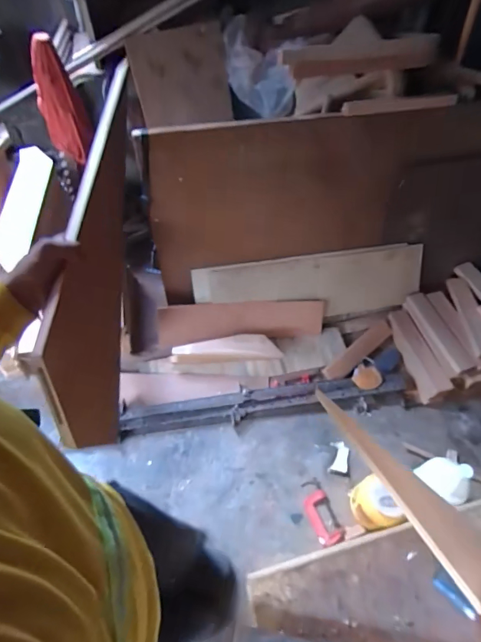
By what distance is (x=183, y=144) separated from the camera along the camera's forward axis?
1.18 metres

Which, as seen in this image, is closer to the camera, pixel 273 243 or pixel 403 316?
pixel 273 243

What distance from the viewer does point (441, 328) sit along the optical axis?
1.62 meters

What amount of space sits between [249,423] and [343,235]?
2.729ft

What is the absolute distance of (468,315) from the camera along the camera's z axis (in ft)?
5.21

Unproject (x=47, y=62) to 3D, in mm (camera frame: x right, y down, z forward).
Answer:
(-621, -831, 1211)

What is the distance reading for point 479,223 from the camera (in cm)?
161.1

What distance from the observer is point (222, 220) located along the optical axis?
129.7 centimetres

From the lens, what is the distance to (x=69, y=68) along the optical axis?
1327 mm

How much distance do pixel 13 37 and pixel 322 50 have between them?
1250mm

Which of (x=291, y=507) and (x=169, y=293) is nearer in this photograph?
(x=291, y=507)

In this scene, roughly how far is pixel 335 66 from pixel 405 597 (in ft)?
4.32

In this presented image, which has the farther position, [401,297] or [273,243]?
[401,297]

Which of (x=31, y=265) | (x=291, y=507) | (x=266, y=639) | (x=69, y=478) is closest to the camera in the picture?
(x=69, y=478)

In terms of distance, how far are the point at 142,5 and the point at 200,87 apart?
0.32 meters

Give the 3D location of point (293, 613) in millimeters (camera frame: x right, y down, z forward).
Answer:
(82, 448, 576)

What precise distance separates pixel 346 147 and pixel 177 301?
87.7 cm

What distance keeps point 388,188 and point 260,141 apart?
528mm

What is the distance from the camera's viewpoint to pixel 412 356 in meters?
1.64

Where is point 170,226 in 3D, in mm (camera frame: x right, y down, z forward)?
(-249, -338, 1343)

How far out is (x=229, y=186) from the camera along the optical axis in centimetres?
122.5

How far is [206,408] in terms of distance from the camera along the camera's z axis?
1501 mm

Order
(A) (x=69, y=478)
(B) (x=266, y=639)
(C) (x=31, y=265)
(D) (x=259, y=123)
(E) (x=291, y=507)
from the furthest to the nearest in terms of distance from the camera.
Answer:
(E) (x=291, y=507) > (D) (x=259, y=123) > (B) (x=266, y=639) > (C) (x=31, y=265) > (A) (x=69, y=478)
